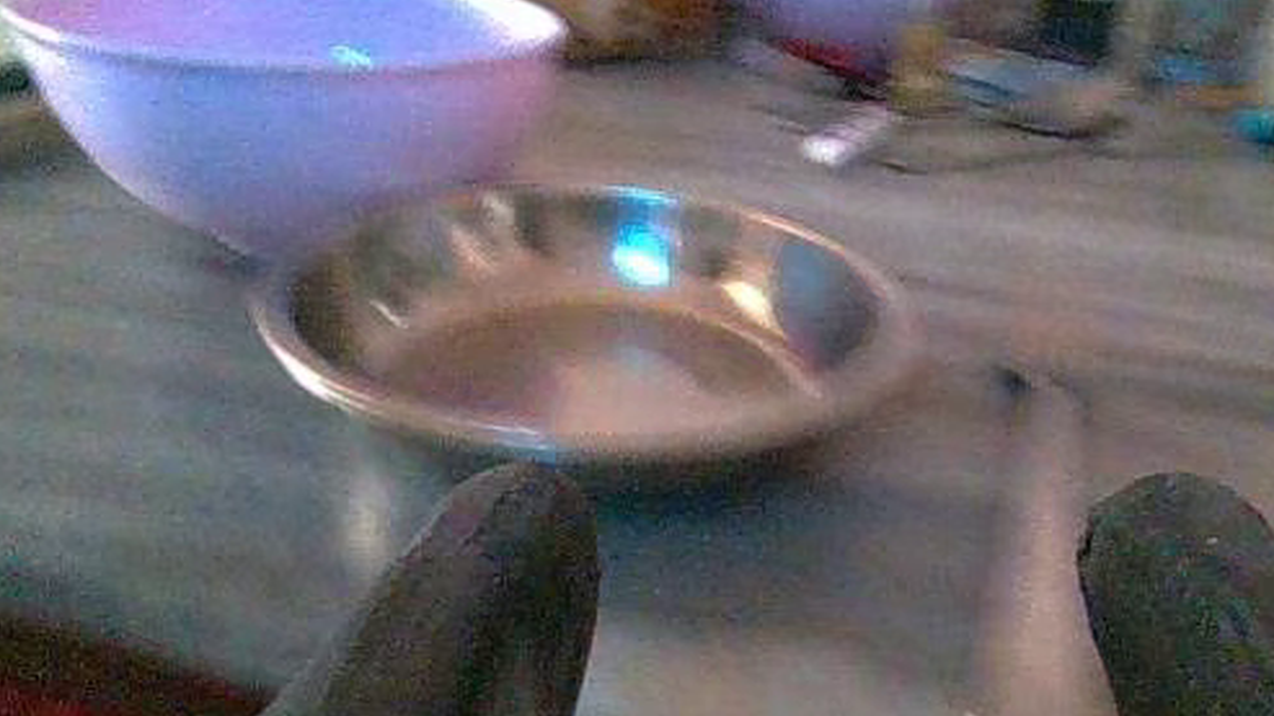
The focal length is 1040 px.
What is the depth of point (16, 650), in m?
0.177
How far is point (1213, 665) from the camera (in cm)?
7.4
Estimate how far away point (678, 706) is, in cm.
16.1
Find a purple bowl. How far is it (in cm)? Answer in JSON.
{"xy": [264, 99], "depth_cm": 23.9}
